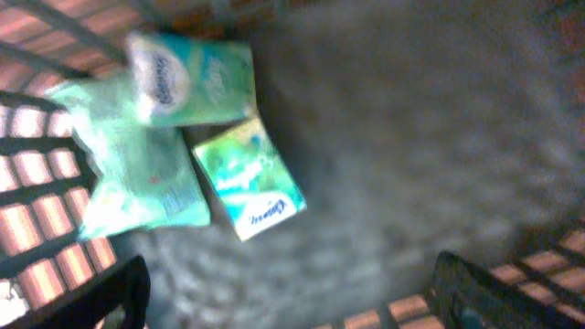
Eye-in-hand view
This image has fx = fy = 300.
Input: Is the packet @ 239,158's width under 3 inches?
Output: yes
Input: wondering how long the packet @ 239,158 is
Measure in inches. Round it. Just the number.
Output: 3
